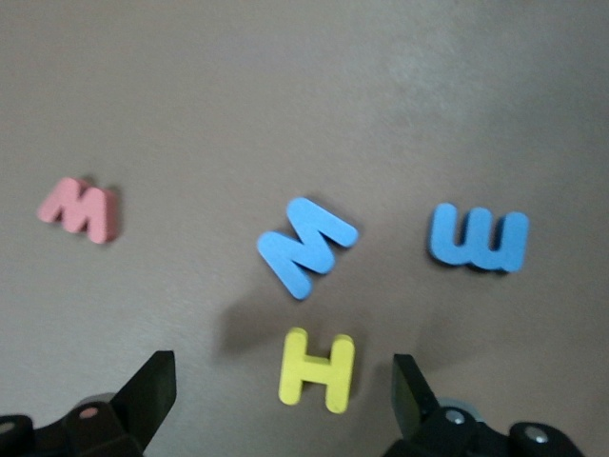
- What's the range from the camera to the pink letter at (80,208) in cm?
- 16.8 centimetres, roughly.
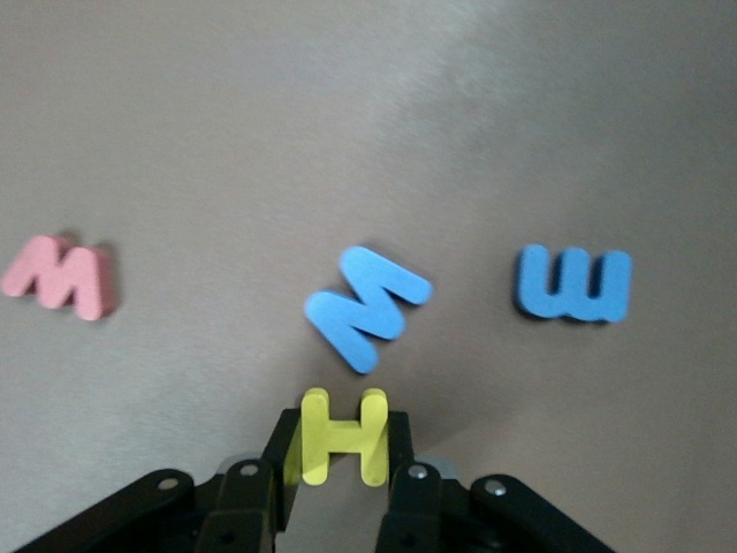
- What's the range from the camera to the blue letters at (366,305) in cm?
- 15.0 centimetres, roughly.
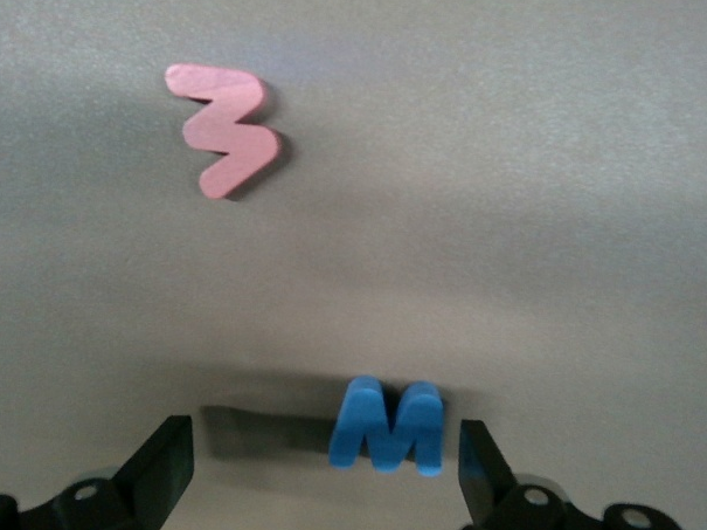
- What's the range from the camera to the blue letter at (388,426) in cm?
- 15.2 centimetres, roughly.
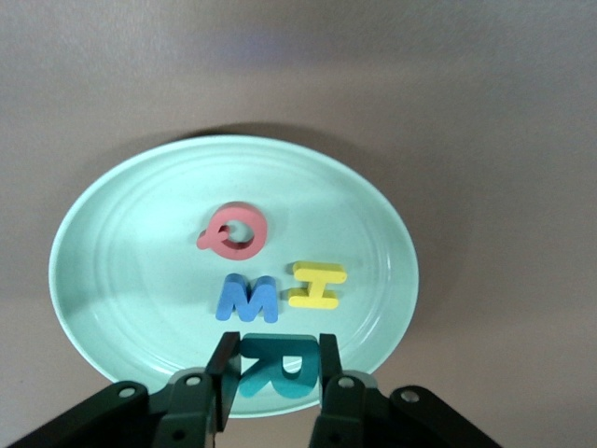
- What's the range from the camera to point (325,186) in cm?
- 18.9 centimetres, roughly.
